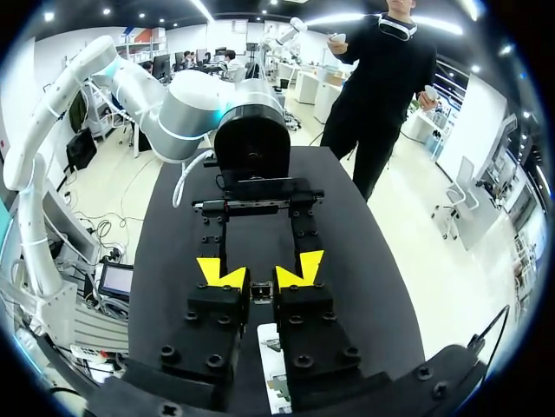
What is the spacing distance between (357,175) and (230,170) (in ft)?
3.62

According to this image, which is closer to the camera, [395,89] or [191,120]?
[191,120]

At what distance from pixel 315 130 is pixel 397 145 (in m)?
1.75

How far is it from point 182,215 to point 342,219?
0.44 metres

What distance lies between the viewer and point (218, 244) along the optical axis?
15.0cm

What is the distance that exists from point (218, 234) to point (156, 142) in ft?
0.83

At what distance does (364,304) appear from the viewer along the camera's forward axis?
0.32 meters

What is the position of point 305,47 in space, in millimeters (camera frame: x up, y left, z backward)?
(4617, -1130, -3887)

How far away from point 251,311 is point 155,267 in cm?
24.2

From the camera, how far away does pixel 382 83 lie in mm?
603

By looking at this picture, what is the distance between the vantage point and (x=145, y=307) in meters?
0.28

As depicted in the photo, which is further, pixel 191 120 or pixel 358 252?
pixel 358 252

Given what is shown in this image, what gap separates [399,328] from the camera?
269 millimetres

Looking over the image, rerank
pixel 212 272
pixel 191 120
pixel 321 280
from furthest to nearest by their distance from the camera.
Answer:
pixel 321 280
pixel 191 120
pixel 212 272

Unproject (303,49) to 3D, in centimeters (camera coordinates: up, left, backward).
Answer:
(458.3, -105.7, -395.1)

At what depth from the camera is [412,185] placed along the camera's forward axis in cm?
195.5

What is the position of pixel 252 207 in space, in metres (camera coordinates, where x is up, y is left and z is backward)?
(-0.004, 0.015, -0.184)

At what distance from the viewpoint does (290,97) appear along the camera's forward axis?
12.132ft

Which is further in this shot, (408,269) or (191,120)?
(408,269)

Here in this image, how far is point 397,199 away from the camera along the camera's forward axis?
173.1 cm

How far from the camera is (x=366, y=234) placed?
1.487 ft

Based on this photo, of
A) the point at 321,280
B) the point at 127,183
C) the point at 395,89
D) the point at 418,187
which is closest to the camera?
the point at 321,280

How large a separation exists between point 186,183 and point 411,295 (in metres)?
1.71
